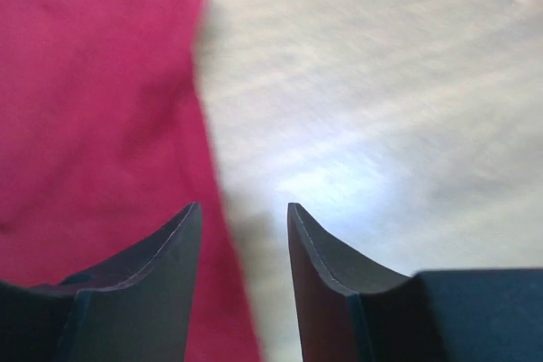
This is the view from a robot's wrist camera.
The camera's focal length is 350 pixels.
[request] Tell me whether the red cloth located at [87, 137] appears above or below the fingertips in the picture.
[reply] The red cloth located at [87, 137] appears above the fingertips in the picture.
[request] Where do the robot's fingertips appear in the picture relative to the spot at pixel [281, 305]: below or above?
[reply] In the picture, the robot's fingertips are above the spot at pixel [281, 305].
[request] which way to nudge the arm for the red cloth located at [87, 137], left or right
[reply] For the red cloth located at [87, 137], it's left.
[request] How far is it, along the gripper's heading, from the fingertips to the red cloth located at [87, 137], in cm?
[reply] 6.2 centimetres forward.
